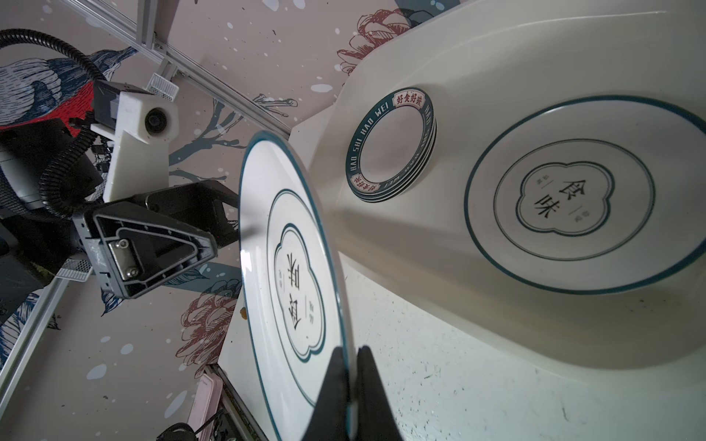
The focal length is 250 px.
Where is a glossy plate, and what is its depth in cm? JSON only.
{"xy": [587, 203], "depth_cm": 22.6}
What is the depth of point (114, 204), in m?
0.183
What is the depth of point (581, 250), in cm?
21.9
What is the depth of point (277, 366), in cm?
17.3
